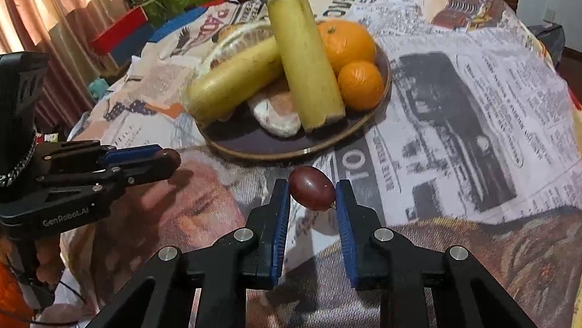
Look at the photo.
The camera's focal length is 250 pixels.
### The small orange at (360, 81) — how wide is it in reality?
Roughly 3.2 centimeters.

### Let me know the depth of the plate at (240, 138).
Roughly 20.1 centimeters.

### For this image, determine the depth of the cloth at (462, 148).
Roughly 15.8 centimeters.

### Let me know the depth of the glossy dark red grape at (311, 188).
Roughly 11.5 centimeters.

